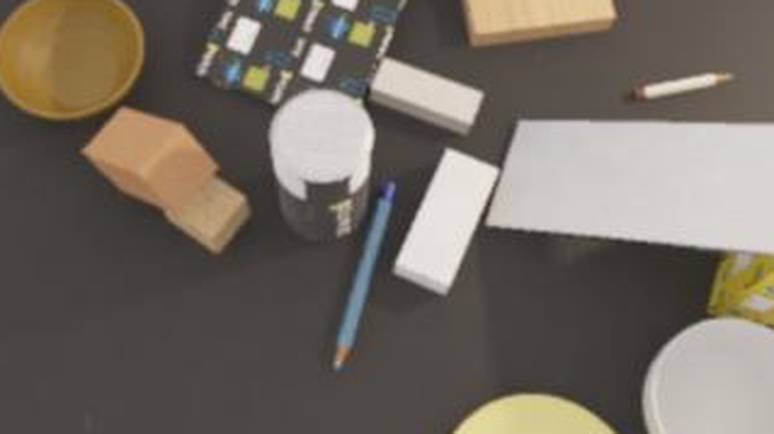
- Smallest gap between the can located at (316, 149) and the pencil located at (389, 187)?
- 0.7 centimetres.
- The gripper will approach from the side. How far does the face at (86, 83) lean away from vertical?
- 90 deg.
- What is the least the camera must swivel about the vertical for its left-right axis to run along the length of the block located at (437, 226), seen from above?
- 67 deg.
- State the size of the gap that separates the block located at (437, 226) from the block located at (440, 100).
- 2.9 centimetres.
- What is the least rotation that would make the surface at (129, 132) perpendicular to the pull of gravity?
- 36 deg.
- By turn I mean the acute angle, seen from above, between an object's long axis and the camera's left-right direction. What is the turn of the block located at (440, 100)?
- 21 deg.
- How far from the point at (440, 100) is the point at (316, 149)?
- 16.5 centimetres.
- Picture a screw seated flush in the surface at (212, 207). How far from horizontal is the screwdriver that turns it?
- 90 deg.
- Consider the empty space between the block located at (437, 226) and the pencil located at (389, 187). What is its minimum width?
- 1.6 centimetres.
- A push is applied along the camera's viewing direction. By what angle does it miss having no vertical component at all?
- 69 deg.
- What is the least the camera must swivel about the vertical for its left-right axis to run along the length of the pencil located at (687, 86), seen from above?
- 13 deg.
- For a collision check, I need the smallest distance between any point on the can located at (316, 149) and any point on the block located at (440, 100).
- 6.3 centimetres.
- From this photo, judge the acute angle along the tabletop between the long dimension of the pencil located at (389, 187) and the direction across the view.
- 75 deg.
